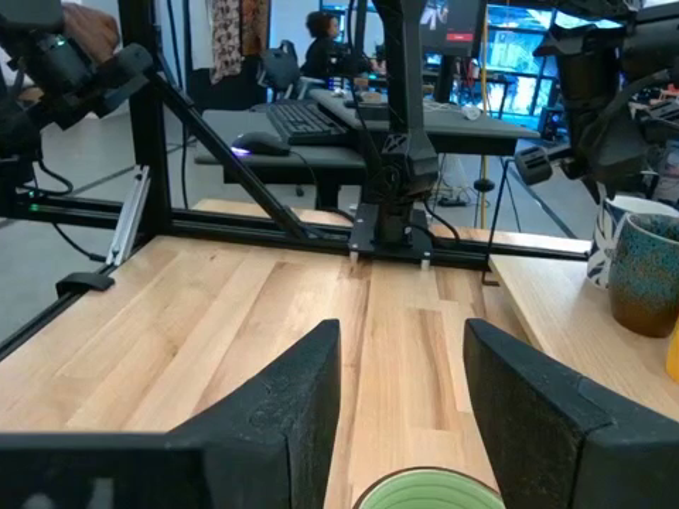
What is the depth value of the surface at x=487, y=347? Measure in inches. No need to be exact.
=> Maybe 3 inches.
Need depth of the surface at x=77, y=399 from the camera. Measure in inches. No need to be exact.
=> Looks like 16 inches.
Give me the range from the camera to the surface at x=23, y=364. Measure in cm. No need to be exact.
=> Roughly 44 centimetres from the viewpoint.
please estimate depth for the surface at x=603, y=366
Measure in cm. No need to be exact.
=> Maybe 42 centimetres.
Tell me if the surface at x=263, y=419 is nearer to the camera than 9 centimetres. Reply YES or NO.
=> YES
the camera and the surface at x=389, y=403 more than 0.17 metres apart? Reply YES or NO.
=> YES
